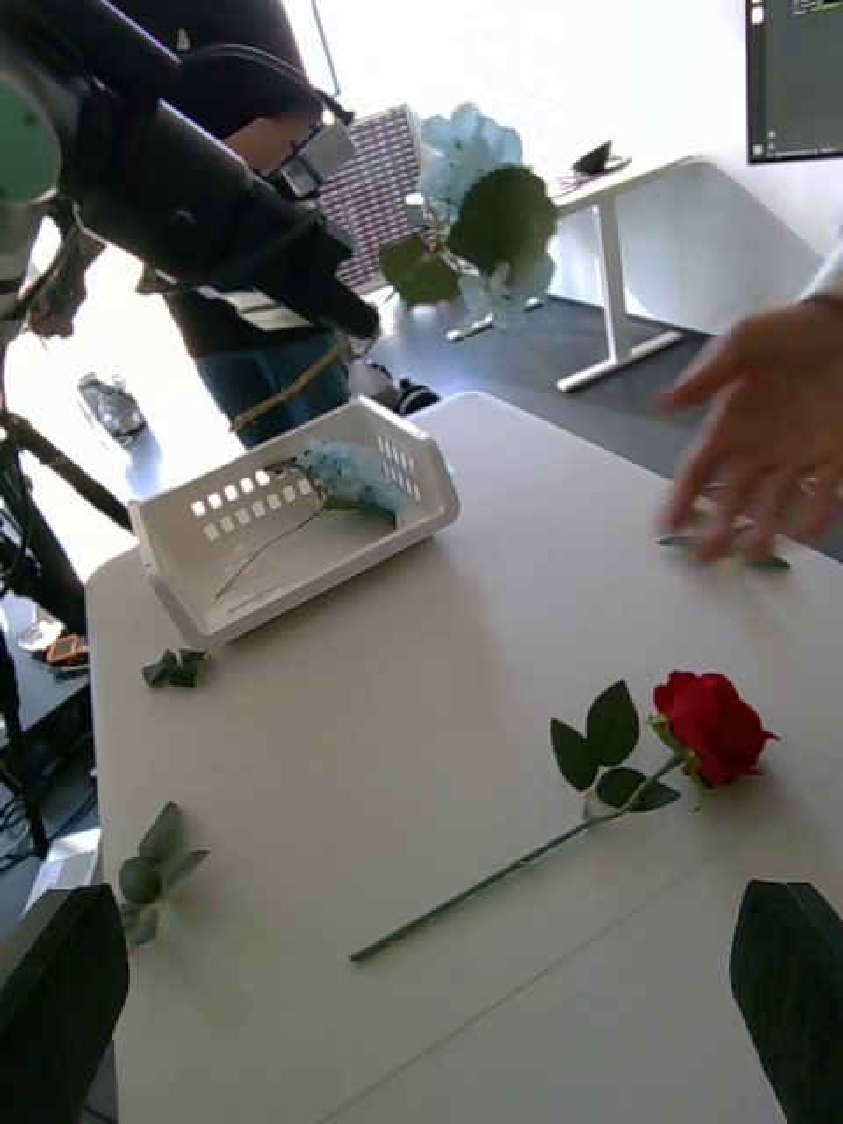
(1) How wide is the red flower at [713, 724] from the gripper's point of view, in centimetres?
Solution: Maybe 5.6 centimeters.
